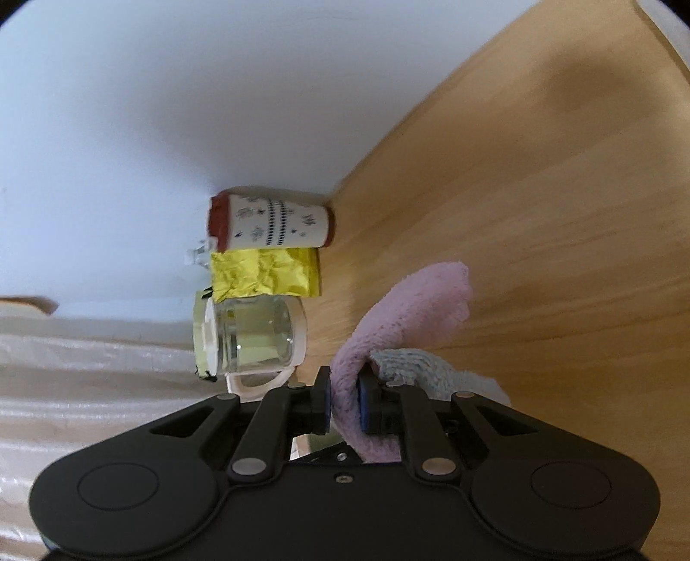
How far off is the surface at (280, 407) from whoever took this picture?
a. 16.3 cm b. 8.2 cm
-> b
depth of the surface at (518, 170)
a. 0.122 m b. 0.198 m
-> b
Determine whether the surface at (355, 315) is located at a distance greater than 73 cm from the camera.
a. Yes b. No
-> b
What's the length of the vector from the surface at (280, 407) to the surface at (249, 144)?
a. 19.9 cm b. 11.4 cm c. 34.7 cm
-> c
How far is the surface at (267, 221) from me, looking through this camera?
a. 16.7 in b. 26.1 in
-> a
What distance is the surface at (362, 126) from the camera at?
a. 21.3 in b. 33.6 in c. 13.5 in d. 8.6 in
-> c
